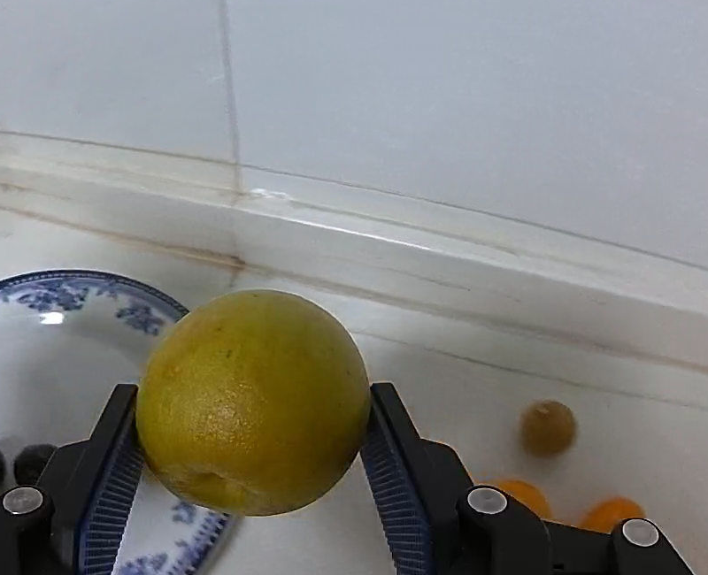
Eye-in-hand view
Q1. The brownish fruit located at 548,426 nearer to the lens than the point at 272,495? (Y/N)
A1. N

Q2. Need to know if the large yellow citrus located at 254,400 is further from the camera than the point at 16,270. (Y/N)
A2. N

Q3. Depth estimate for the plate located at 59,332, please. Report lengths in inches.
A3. 10.4 inches

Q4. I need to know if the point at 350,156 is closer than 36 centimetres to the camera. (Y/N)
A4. Y

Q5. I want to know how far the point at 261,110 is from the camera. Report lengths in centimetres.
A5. 25.6 centimetres

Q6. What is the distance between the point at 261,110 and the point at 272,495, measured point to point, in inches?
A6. 8.2 inches

